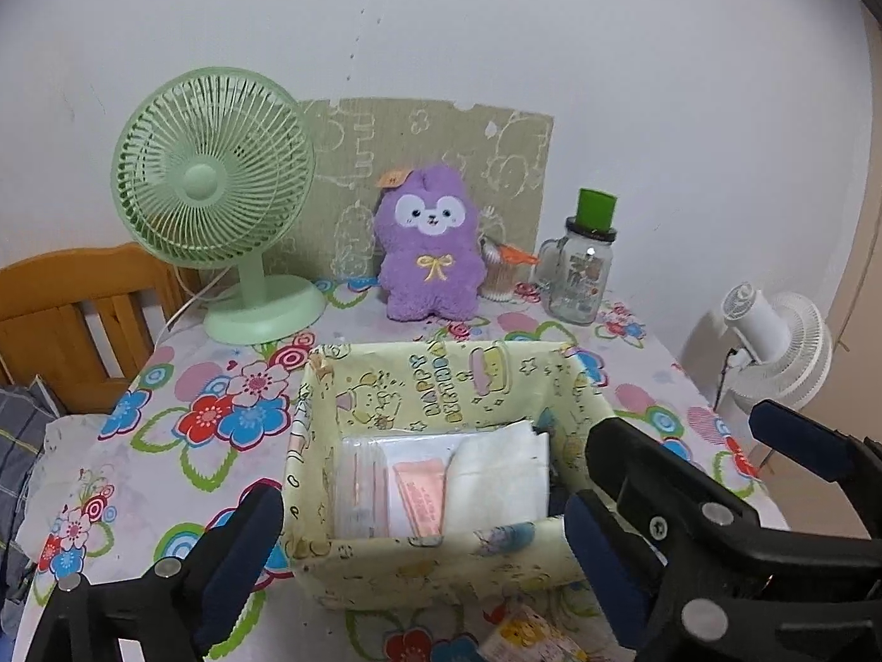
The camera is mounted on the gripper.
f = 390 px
Does reaching the purple plush toy with the camera take a longer move than reaching the green fan?

yes

From the camera's view, to catch the green fan before it topples sideways into the purple plush toy, put the support on its left or right side?

right

To blur out the green fan for privacy, which half of the image should I blur, left or right?

left

Which of the purple plush toy or the green fan could the wrist camera touch with a shorter straight move?

the green fan

